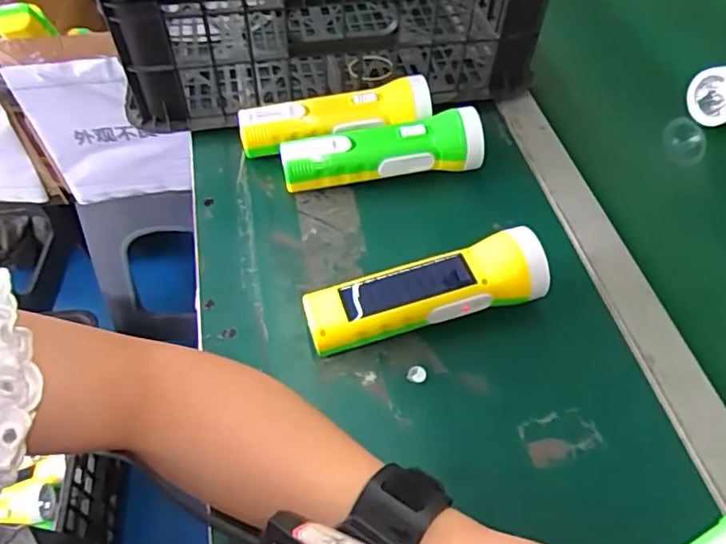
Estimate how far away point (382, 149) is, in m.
0.48
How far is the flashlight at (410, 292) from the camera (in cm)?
41.3
